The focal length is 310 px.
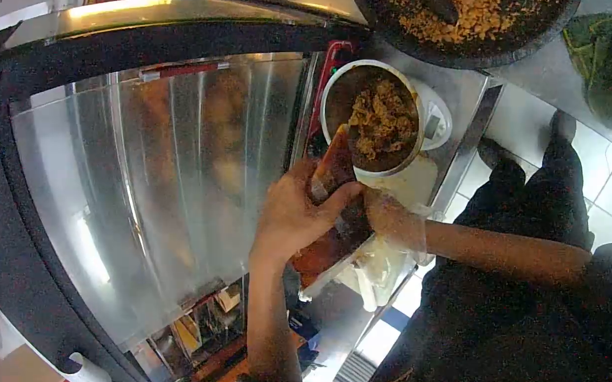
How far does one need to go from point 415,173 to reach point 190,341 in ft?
2.69

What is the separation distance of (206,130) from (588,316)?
1.798 feet

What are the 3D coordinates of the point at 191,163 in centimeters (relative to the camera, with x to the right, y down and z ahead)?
(-17.3, -3.9, 43.6)

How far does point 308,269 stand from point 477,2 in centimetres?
42.1

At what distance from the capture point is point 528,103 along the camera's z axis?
1.02 metres

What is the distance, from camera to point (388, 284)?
629mm

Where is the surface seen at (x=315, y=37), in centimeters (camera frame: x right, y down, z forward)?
(0.7, -22.0, 40.2)

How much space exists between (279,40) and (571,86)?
16.71 inches

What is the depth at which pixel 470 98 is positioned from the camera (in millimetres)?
1046

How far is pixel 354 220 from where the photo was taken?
36.3cm

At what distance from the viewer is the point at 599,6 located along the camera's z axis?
21.1 centimetres

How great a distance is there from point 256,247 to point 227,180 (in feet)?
0.56

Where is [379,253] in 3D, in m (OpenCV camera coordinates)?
(0.153, 0.134, 0.628)

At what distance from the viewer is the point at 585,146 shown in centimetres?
80.1

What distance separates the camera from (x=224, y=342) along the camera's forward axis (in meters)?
0.77

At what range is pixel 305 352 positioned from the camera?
2.921 feet

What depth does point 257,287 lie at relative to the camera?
1.115 ft
